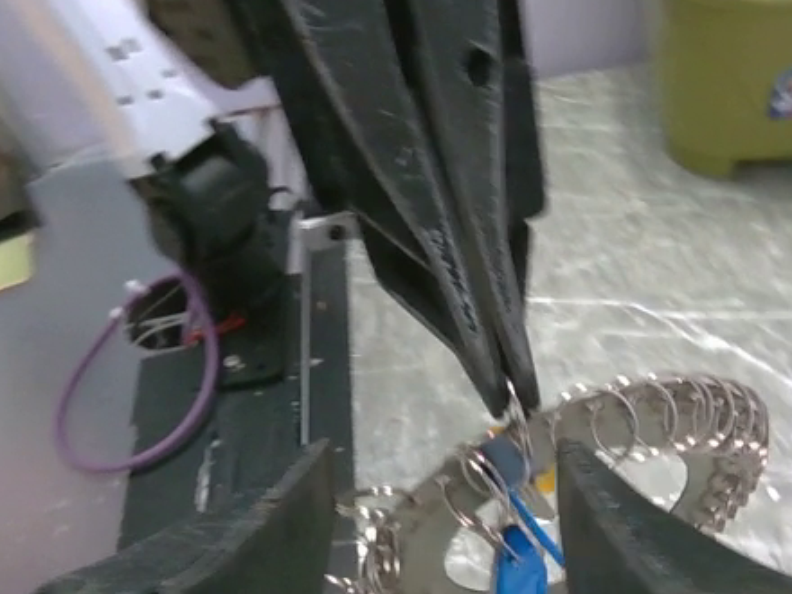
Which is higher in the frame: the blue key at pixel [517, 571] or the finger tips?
the finger tips
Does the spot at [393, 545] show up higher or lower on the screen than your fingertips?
lower
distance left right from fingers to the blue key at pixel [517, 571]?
1.8 cm to the right
